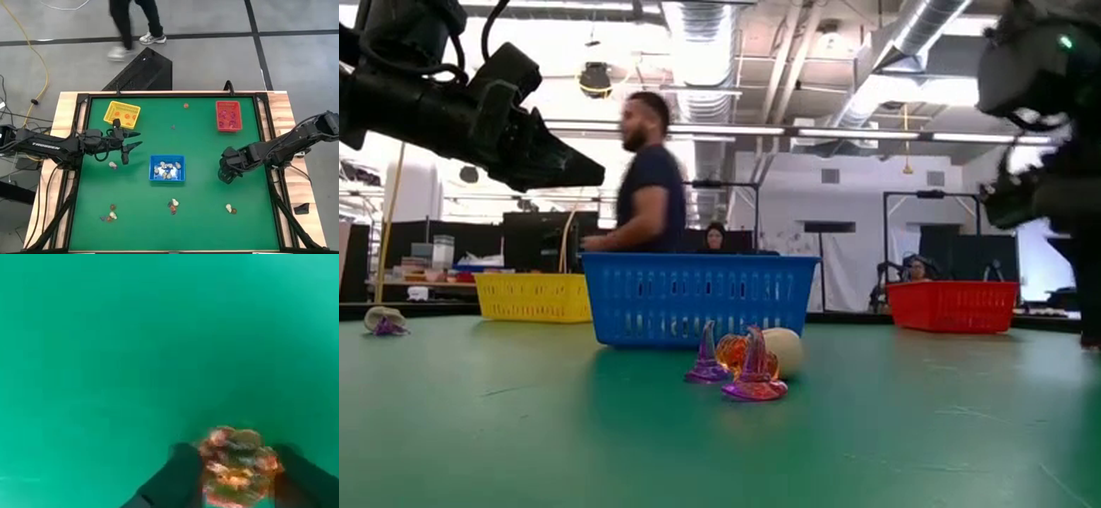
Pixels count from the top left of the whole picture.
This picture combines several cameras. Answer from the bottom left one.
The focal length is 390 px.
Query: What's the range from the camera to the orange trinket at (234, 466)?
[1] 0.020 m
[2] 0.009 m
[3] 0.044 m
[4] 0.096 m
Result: 4
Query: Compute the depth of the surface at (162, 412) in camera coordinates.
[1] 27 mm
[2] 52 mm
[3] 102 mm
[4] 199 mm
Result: 3
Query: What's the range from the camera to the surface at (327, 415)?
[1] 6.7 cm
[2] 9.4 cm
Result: 2
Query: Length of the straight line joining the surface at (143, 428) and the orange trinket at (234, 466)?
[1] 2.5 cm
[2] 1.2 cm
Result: 1
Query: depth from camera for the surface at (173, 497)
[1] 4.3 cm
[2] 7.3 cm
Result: 2
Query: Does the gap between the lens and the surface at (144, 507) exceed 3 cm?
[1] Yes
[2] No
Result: 1
